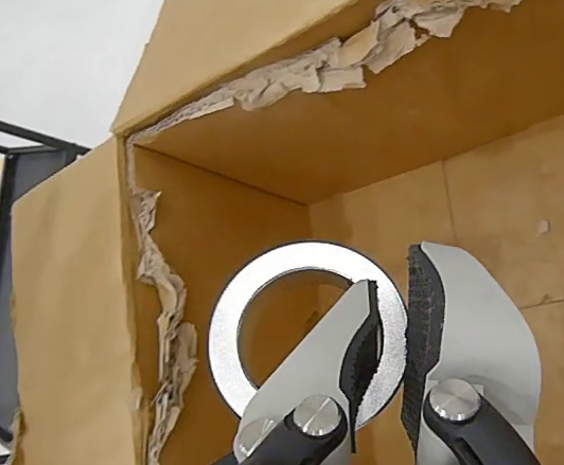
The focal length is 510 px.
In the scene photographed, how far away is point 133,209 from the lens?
0.981 ft

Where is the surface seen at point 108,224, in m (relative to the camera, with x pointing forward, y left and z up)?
(0.298, 0.091, 0.003)

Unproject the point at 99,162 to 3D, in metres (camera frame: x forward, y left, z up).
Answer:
(0.314, 0.100, 0.037)

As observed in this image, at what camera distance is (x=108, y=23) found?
2008mm

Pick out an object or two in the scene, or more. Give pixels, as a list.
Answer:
- flat silver metal ring (225, 335)

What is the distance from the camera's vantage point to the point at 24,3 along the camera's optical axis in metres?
2.47

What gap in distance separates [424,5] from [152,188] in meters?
0.18

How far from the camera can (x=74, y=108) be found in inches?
80.36

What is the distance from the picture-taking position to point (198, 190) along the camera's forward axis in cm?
33.6

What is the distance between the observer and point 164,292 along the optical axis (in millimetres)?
291

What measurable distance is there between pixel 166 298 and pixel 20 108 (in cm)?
229.2

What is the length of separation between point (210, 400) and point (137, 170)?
0.13 m

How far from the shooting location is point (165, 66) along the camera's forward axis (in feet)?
0.99

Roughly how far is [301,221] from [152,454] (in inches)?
8.08

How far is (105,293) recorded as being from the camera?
11.39 inches
